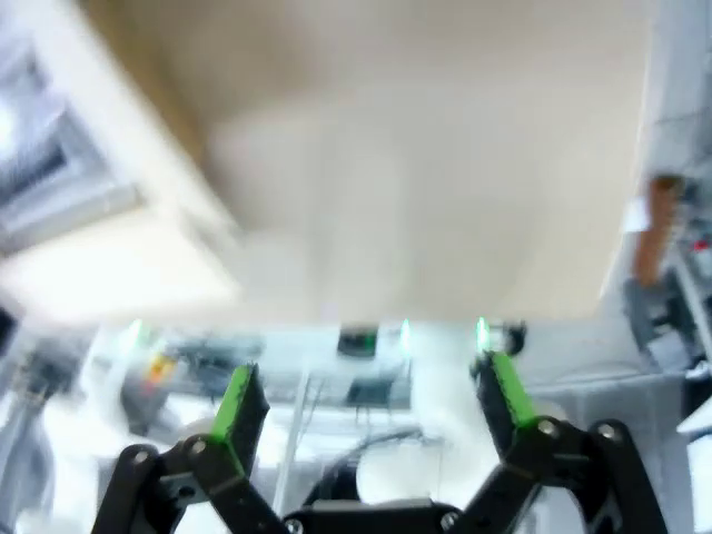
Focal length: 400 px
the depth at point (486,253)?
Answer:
45.7cm
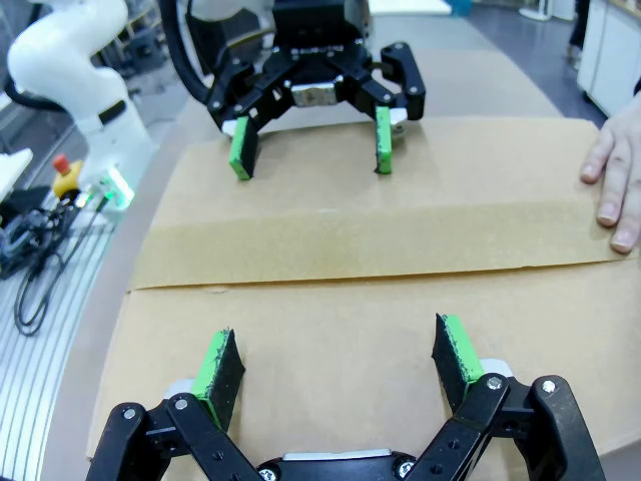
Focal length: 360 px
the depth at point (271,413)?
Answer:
13.6cm
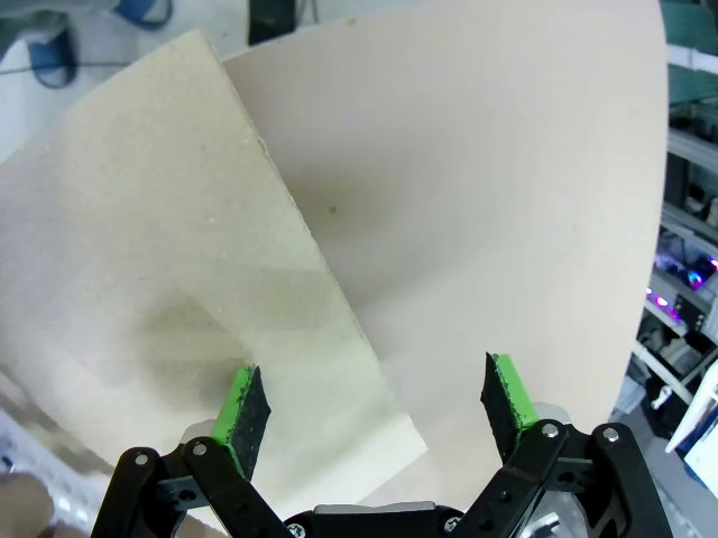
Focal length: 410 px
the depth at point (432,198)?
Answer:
23.7cm
